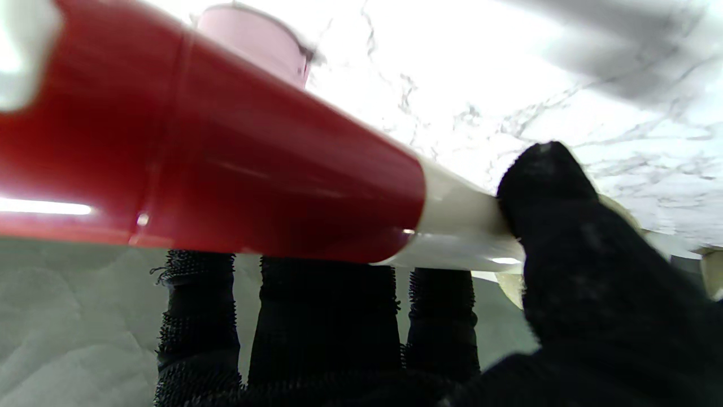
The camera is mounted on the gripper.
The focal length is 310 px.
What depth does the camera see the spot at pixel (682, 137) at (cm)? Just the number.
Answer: 23.2
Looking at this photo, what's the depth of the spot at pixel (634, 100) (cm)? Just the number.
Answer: 19.6
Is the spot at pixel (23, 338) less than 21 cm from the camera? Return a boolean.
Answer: false
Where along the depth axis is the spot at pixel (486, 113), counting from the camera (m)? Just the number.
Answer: 0.252
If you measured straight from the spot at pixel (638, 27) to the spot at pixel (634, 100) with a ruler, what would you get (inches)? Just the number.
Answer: 3.1
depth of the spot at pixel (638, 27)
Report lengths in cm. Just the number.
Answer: 13.9
